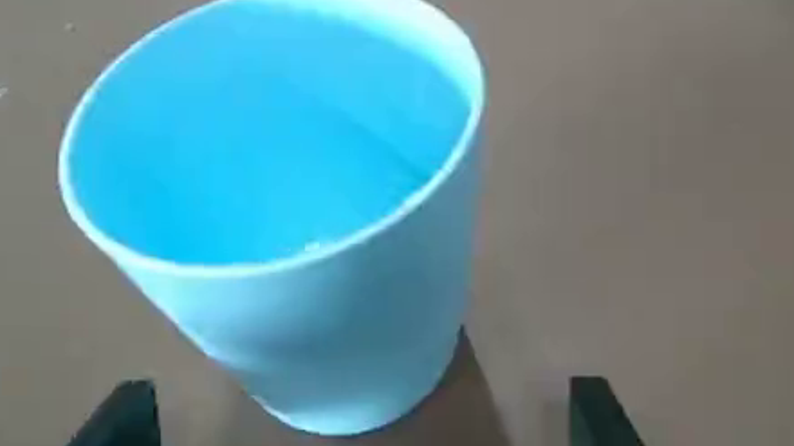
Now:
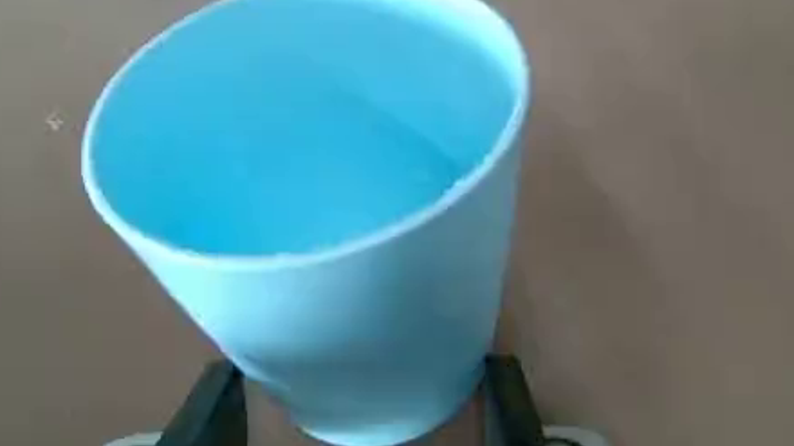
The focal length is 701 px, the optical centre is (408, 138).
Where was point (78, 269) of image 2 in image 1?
[24, 235]
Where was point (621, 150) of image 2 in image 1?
[528, 132]
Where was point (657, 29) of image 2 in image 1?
[572, 22]
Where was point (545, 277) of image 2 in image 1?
hidden
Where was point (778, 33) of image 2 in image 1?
[679, 28]
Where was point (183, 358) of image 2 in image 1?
[118, 314]
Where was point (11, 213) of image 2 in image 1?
out of view
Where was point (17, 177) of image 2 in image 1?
out of view
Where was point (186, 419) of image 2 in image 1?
on the gripper
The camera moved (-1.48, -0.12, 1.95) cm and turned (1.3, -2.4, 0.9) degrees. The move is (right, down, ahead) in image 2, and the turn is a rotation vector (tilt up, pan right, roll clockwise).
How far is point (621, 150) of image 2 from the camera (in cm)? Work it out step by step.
Same point in image 1: (528, 132)
Lens distortion: small
With the camera's turn undone = (528, 132) rotated by (-1.3, 2.4, -0.9) degrees = (558, 146)
Parallax in x = 558 - 621 = -63 px
Pixels from centre = 558 - 408 = 150 px
Depth = (focal length * move right - pixels from centre * move ahead) / parallax = (701 * (-1.48) - 150 * 1.95) / (-63) = (-1037.48 - 292.5) / (-63) = -1329.98 / (-63) = 21.1 cm
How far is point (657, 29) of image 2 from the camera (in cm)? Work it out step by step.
Same point in image 1: (572, 22)
Lens distortion: small
With the camera's turn undone = (572, 22) rotated by (-1.3, 2.4, -0.9) degrees = (601, 34)
Parallax in x = 601 - 657 = -56 px
Pixels from centre = 601 - 408 = 193 px
Depth = (focal length * move right - pixels from centre * move ahead) / parallax = (701 * (-1.48) - 193 * 1.95) / (-56) = (-1037.48 - 376.35) / (-56) = -1413.83 / (-56) = 25.2 cm
